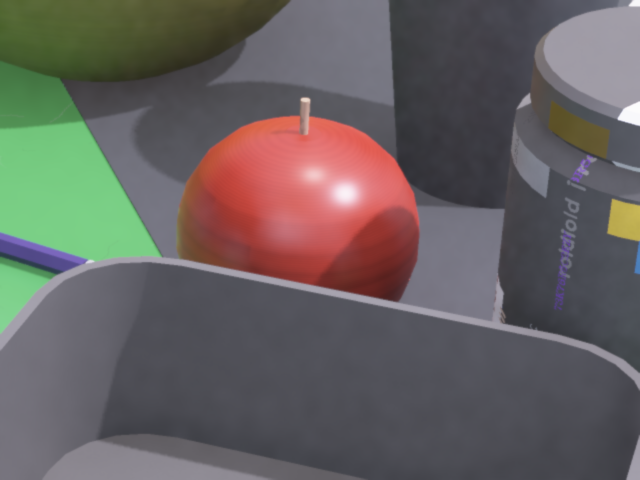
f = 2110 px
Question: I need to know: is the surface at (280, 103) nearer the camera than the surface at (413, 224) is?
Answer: no

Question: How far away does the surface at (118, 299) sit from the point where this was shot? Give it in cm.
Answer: 53.3

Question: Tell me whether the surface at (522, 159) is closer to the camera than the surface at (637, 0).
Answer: yes

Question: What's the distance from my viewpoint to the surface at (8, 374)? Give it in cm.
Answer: 49.8

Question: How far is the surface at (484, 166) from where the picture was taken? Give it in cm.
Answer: 67.1

